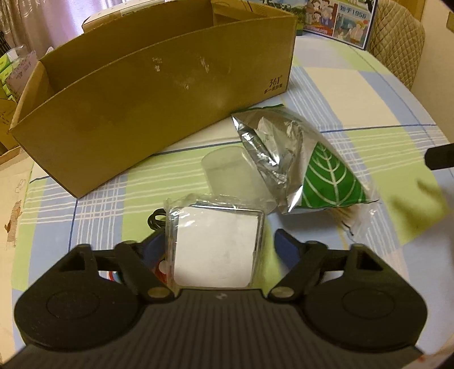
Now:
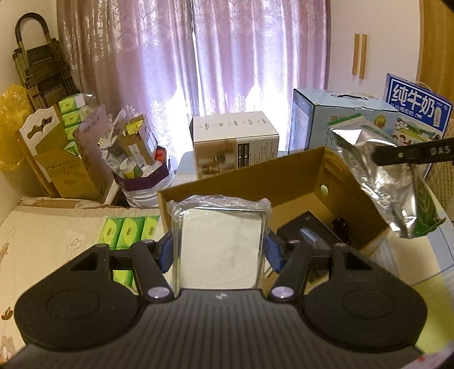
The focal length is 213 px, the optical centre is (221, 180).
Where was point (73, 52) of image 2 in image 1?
[4, 19]
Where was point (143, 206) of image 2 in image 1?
hidden
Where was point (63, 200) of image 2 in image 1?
[9, 151]
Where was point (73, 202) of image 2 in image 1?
[17, 148]
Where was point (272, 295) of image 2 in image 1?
on the gripper
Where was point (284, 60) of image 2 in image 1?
out of view
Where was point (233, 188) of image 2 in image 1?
[109, 42]
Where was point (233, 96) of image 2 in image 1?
hidden
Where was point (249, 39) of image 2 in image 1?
out of view
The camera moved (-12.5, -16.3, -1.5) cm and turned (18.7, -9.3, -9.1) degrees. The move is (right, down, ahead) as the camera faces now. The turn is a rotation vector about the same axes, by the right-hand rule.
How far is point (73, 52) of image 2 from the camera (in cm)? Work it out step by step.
Same point in image 1: (4, 19)
Lens distortion: too large to triangulate
Depth ≈ 107.7 cm
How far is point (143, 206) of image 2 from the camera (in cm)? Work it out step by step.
Same point in image 1: hidden, so can't triangulate
Depth ≈ 97.6 cm
